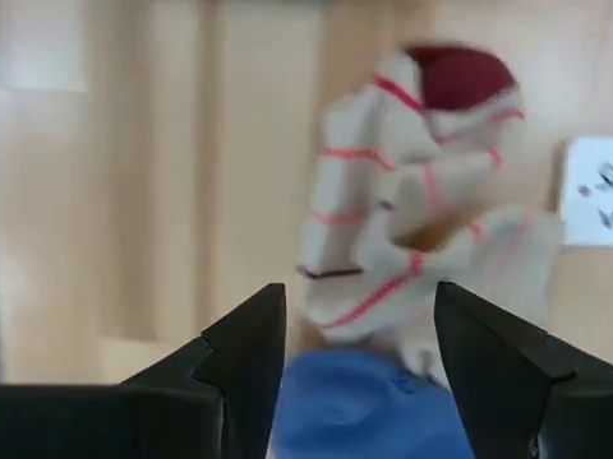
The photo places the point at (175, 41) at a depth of 0.15 m.
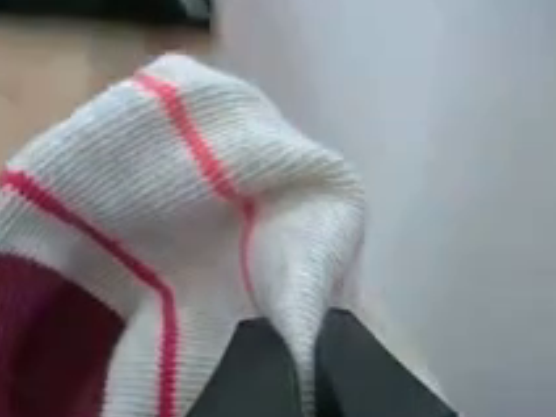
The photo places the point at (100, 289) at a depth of 0.12 m.
